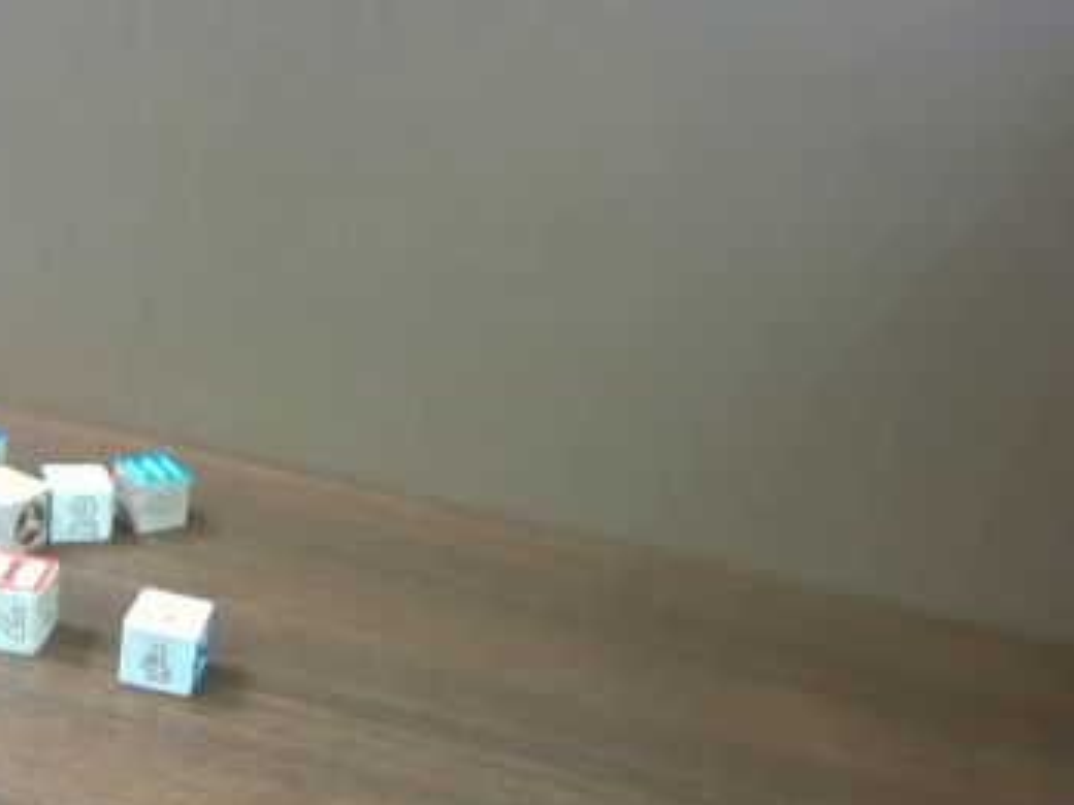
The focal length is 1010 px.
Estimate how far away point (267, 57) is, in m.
0.53
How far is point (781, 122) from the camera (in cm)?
52.4
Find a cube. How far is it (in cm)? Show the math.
Position in the image: (168, 623)
Edge pixels: (156, 688), (176, 597)
Apparent size = √((176 - 156)² + (688 - 597)²) = 93 px
Real size ≈ 3.7 cm
Distance = focal length · real size / apparent size = 1010 · 3.7 / 93 = 40.2 cm
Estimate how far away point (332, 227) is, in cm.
56.8
